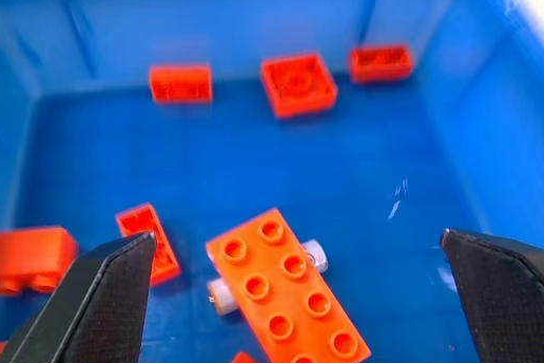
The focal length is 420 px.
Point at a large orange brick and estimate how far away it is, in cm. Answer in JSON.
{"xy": [289, 302], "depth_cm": 15.1}
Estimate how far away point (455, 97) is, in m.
0.204
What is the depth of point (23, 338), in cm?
6.3
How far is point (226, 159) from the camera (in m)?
0.206
